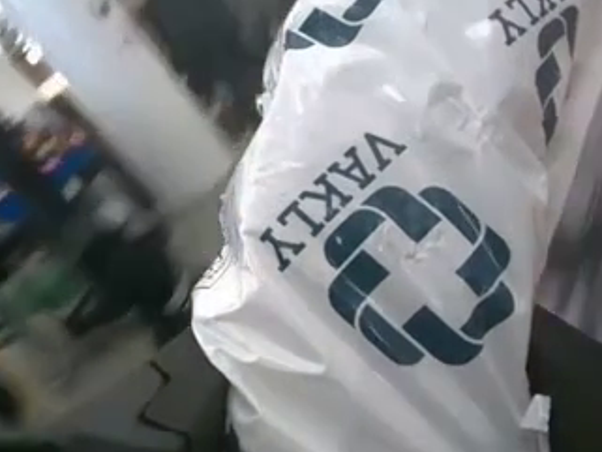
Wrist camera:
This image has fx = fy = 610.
Nearer to camera: point (379, 38), or point (74, 64)?
=> Point (379, 38).
Please report the distance between the lens and point (38, 40). Use m.
=> 3.58m.
Is it point (122, 81) or point (511, 119) that's closer to the camera?
=> Point (511, 119).
